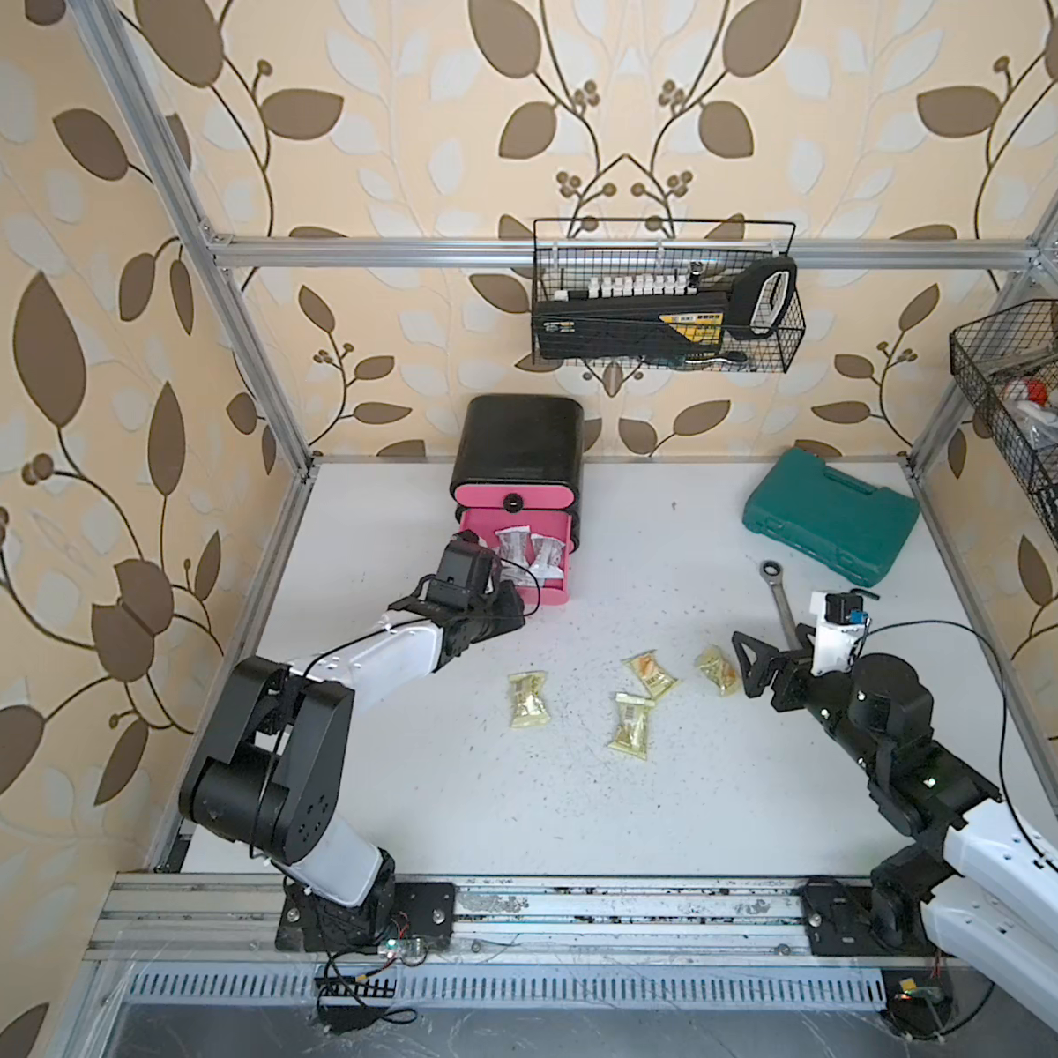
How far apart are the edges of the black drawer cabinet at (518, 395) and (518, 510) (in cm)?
23.1
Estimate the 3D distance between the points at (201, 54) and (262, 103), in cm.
7.4
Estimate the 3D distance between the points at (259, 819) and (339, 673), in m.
0.114
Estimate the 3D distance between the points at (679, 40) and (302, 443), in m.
0.895
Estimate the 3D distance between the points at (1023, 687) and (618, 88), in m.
1.020
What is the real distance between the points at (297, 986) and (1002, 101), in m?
1.330
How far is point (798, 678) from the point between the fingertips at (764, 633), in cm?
10.8
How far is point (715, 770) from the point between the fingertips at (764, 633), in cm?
20.6
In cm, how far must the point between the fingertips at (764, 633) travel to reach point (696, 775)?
21.8
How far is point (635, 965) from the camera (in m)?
0.725
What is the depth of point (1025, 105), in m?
0.802
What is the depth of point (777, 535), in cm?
107.3
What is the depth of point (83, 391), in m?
0.731
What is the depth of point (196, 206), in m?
0.897
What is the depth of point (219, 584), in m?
1.010
